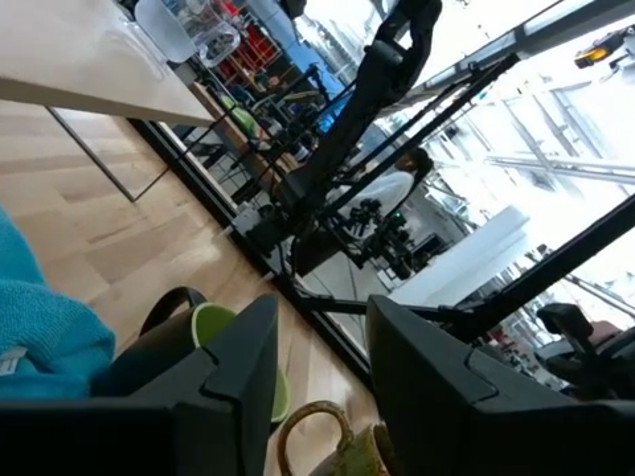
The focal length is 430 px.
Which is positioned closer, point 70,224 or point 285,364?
point 70,224

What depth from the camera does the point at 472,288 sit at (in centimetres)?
444.0

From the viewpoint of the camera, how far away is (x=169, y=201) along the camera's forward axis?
0.628 metres

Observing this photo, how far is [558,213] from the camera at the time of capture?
14.117ft

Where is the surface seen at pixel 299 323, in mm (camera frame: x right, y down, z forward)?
(-33, 151, 759)

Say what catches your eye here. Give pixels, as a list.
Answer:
- shelf (37, 73)
- green mug (211, 323)
- glass cup (175, 27)

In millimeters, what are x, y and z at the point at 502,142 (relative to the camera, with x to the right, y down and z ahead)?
(1848, -966, 4428)

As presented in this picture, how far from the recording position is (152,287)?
43.6 centimetres

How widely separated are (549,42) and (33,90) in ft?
9.428

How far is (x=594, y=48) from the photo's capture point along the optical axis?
3.032 m

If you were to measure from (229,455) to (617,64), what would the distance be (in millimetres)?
3944

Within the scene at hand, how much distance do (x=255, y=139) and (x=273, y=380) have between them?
72.02 inches

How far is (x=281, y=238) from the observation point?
787mm

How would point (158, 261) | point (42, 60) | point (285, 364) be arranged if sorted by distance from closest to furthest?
point (42, 60) → point (158, 261) → point (285, 364)

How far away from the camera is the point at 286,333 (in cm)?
67.0

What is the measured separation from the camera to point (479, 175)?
4.553 m

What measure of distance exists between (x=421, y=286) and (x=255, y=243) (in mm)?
3855

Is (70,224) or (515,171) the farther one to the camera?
(515,171)
